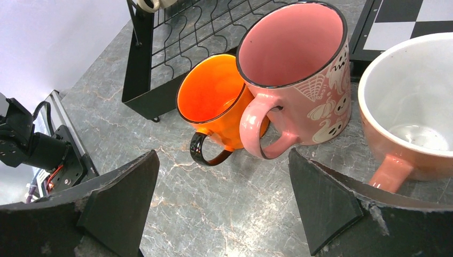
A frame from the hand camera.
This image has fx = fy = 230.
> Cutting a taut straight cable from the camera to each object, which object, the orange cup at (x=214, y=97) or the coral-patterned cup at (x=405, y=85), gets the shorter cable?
The coral-patterned cup.
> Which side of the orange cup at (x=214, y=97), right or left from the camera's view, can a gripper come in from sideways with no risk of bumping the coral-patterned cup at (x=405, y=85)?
Left.
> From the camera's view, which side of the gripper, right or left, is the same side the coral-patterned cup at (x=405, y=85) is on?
Right.
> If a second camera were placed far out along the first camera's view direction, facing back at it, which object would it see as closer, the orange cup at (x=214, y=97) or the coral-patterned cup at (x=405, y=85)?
The orange cup.
